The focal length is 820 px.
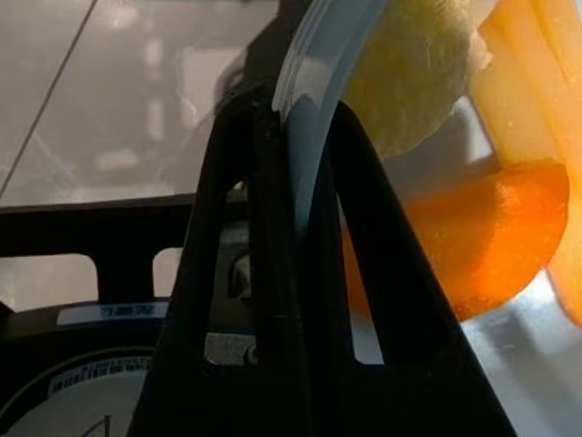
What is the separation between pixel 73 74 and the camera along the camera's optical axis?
2.301ft

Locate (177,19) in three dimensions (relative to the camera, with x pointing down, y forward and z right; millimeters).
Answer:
(-173, 691, -100)

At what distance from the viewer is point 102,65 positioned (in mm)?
701

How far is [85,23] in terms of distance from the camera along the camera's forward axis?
67.9cm

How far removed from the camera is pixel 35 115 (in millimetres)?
715

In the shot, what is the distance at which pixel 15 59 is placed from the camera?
26.96 inches

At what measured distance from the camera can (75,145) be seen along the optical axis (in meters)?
0.736

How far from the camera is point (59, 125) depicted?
72.5 centimetres

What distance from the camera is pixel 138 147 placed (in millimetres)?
747

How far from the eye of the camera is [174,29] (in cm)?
69.4
